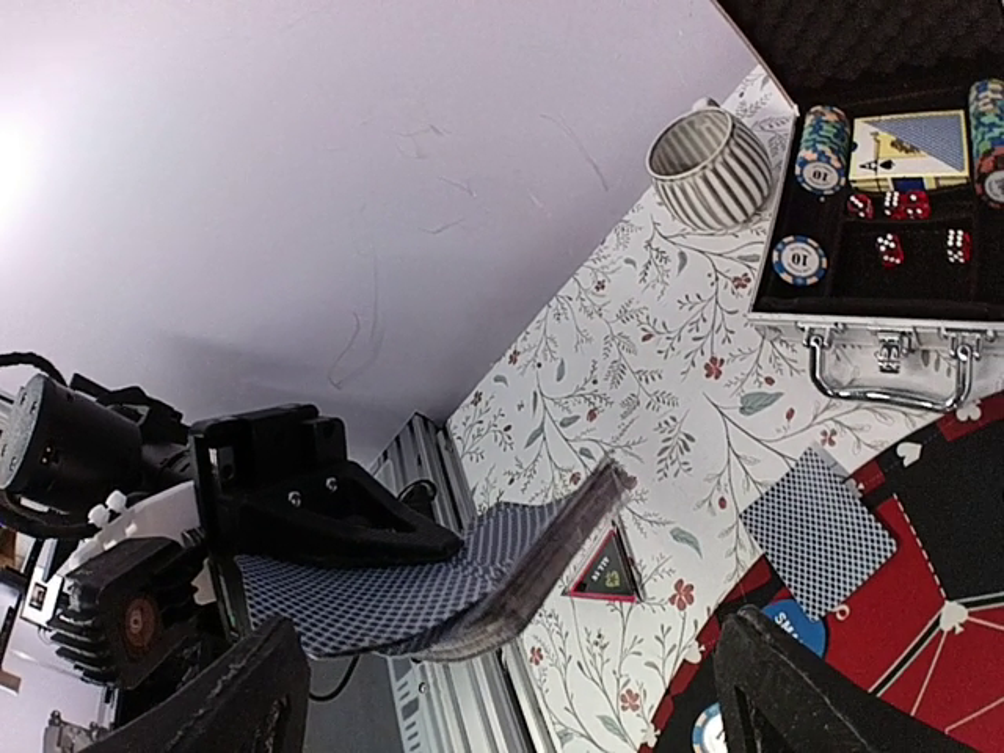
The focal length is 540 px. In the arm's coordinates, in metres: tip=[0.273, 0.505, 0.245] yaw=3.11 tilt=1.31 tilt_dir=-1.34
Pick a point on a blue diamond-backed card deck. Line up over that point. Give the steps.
Blue diamond-backed card deck: at (915, 149)
Going straight down, the gripper lands at: (829, 682)
Offset right in the picture ≈ 0.208 m
Offset up in the picture ≈ 0.266 m
Picture right, in the arm's axes = (cos(yaw), sin(yaw)) = (cos(3.11), sin(3.11)) = (-1.000, 0.032)
Picture up, in the arm's axes = (-sin(yaw), cos(yaw)) = (-0.032, -1.000)
Move = offset right * picture right + offset up * picture up = 0.208 * (-1.000, 0.032) + 0.266 * (-0.032, -1.000) = (-0.217, -0.259) m
Target = tip + move = (0.273, 0.505) + (-0.217, -0.259) = (0.056, 0.246) m
Length of the move = sqrt((-0.217)^2 + (-0.259)^2) = 0.338 m
Lined up before the move (within 0.02 m)? 0.338 >= 0.02, so no
